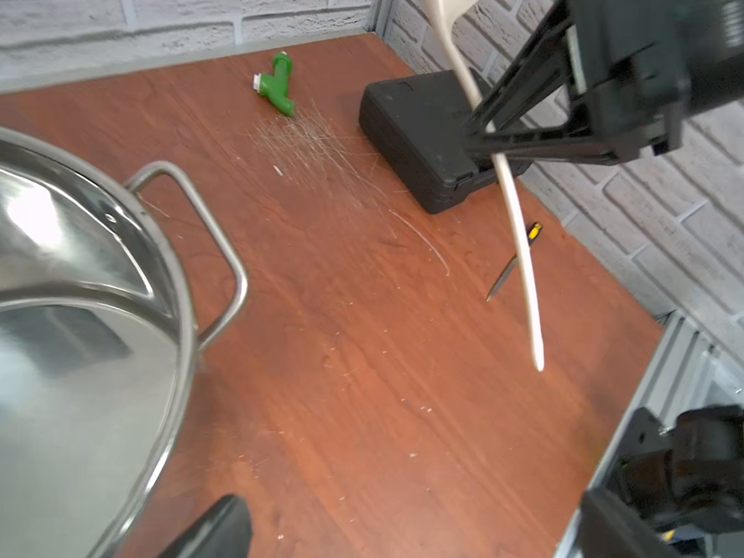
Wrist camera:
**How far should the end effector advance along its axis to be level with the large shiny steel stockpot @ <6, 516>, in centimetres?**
~9.0 cm

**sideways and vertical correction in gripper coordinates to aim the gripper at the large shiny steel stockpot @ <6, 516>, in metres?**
0.268 m to the left, 0.143 m down

